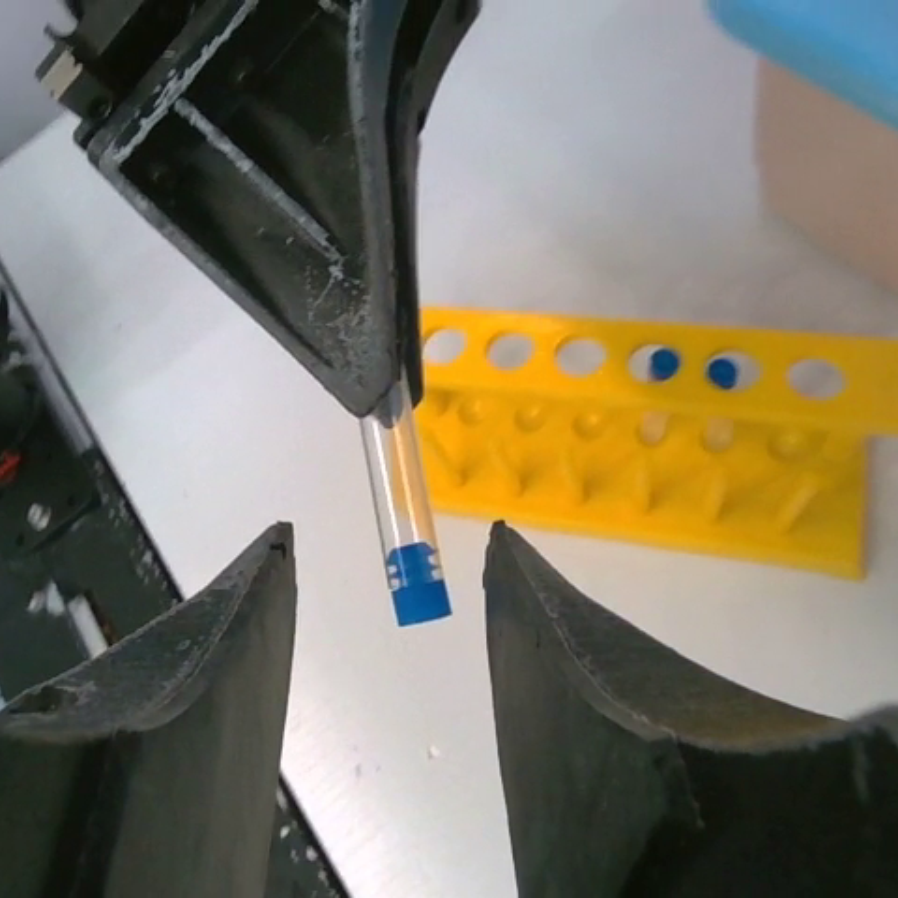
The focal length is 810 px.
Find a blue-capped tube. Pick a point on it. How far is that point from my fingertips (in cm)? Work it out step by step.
Where the fingertips would meet: pixel (391, 541), depth ~ 14.9 cm
Blue-capped tube: pixel (412, 560), depth ~ 17.6 cm
Ahead = object depth - fingertip depth = 17.6 - 14.9 = 2.7 cm
Right of the fingertips ~ 0.4 cm
Down from the fingertips ~ 0.7 cm
Total distance = sqrt(ahead**2 + right**2 + down**2) = sqrt(2.7**2 + 0.4**2 + 0.7**2) = 2.8 cm
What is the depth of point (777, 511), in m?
0.38
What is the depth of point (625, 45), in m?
0.53
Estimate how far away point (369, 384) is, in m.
0.18
